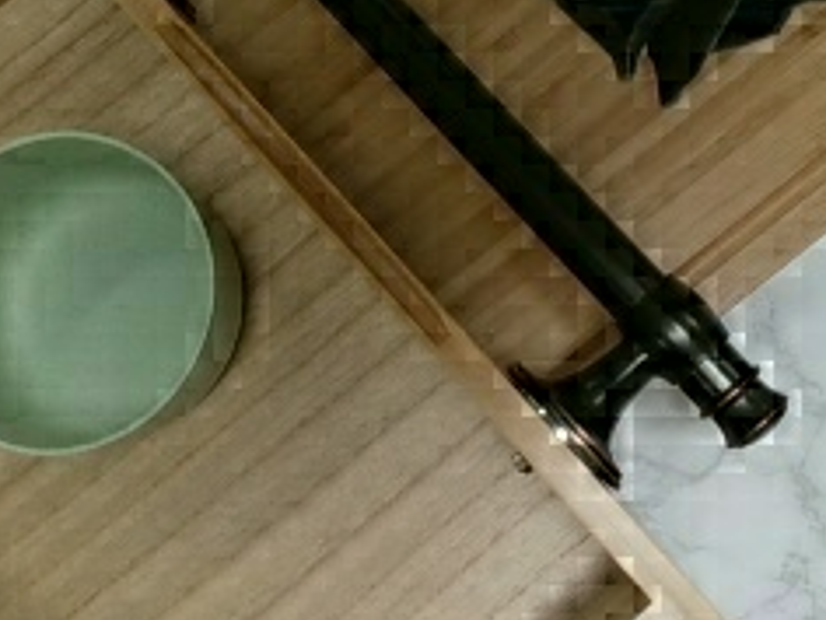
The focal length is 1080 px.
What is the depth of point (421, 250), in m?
0.432
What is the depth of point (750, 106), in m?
0.427
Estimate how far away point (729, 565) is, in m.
0.426
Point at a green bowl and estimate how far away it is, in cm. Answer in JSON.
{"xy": [71, 288], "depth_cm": 42.6}
